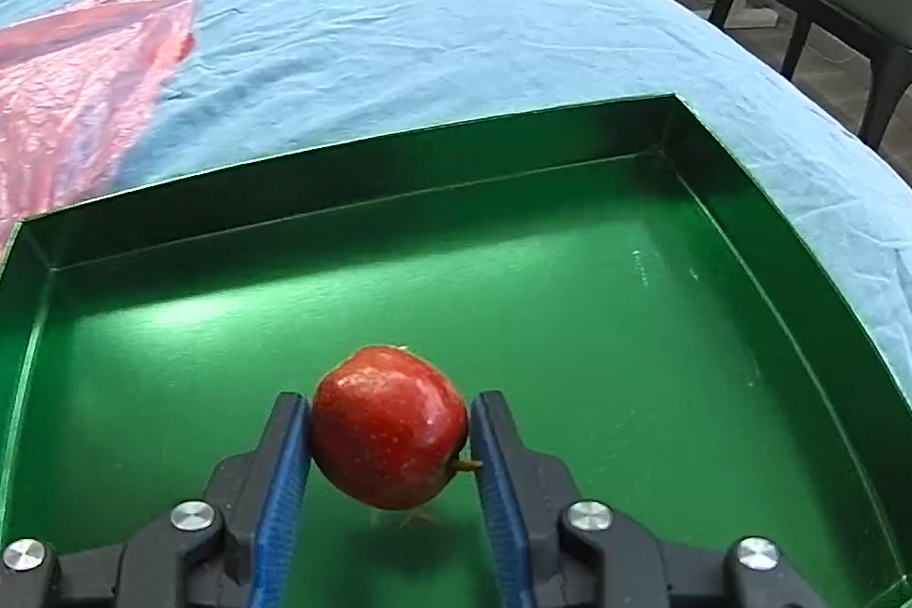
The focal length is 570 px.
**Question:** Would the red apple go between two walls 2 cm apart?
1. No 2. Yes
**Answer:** 1

